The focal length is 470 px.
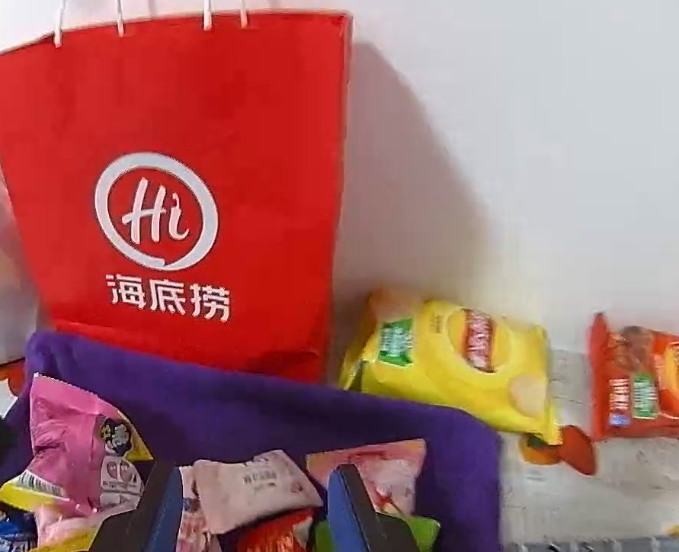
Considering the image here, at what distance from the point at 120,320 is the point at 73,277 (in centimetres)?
5.0

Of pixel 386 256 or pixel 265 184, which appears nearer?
pixel 265 184

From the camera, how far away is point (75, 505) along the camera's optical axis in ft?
0.694

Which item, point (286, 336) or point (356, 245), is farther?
point (356, 245)

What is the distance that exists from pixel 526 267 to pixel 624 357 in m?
0.129

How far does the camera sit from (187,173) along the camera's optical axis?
0.258 meters

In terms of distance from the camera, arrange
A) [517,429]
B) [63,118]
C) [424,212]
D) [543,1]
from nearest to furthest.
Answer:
1. [63,118]
2. [543,1]
3. [517,429]
4. [424,212]

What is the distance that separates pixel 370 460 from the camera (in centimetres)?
28.1

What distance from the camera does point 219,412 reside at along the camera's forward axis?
1.057 feet

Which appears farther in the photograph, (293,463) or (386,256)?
(386,256)

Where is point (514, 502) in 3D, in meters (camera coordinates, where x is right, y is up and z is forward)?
(0.134, -0.156, 0.299)

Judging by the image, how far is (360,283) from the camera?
0.426m

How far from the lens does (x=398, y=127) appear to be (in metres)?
0.345

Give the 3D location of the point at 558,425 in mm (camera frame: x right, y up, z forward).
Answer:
(202, -123, 374)

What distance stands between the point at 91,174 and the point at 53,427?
16.0cm

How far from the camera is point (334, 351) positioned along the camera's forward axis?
397 millimetres

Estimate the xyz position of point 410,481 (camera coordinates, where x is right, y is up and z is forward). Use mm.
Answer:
(49, -128, 277)

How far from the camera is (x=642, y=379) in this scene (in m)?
0.371

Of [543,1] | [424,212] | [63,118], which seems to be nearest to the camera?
[63,118]

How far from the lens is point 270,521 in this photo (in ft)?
0.821

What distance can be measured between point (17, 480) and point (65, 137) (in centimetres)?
21.6

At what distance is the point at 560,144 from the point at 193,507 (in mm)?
376

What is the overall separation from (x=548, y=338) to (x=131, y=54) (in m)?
0.438
